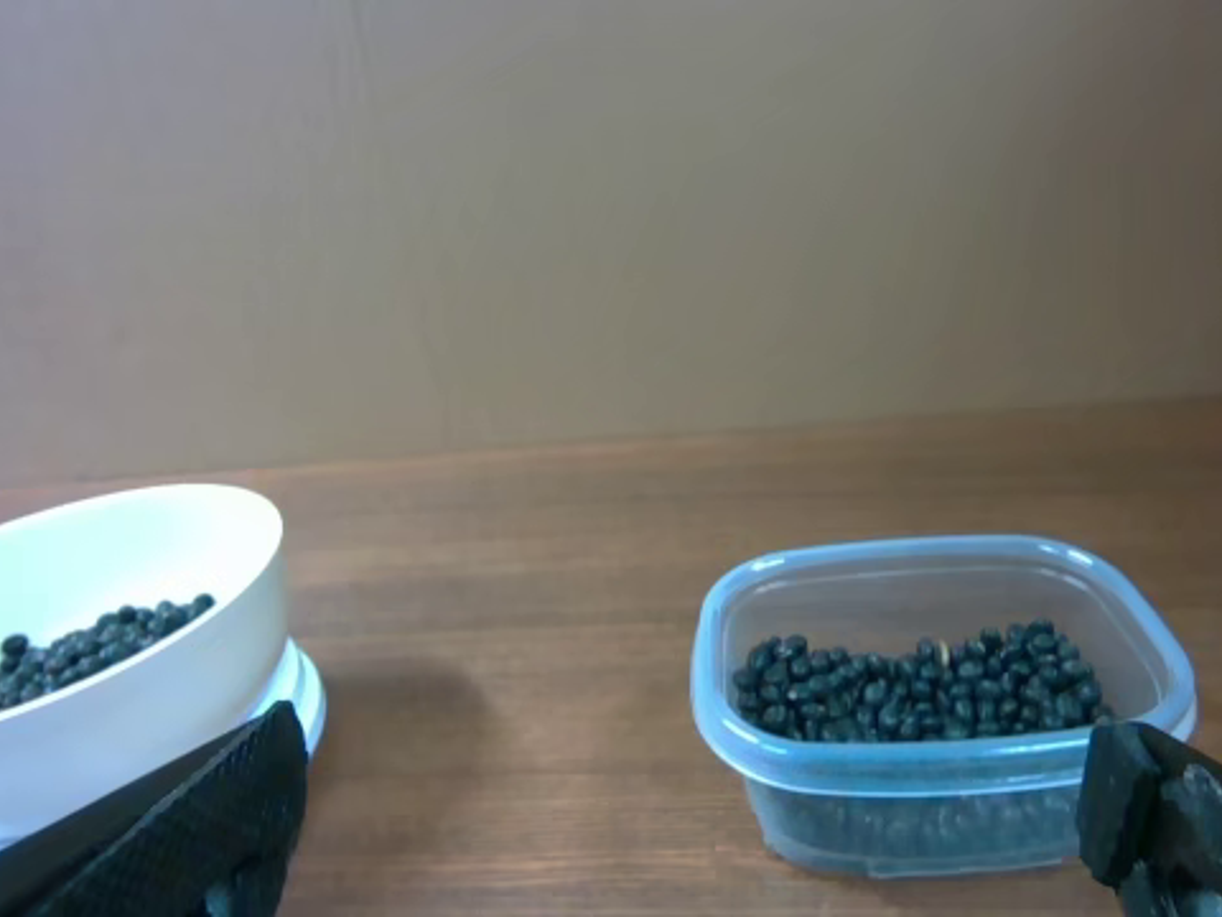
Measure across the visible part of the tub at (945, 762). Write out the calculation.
Real size ≈ 15.4 cm
Opposite edges: (695, 720), (1195, 691)
Size in pixels = √((1195 - 695)² + (720 - 691)²) = 501 px
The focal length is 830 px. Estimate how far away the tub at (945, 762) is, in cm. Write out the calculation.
Depth = focal length × real size / size in pixels = 830 × 15.4 / 501 = 25.5 cm
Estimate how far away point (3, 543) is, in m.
0.359
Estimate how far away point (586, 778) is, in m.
0.339
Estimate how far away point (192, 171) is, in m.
0.555
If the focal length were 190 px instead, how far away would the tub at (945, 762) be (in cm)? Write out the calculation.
Depth = focal length × real size / size in pixels = 190 × 15.4 / 501 = 5.8 cm
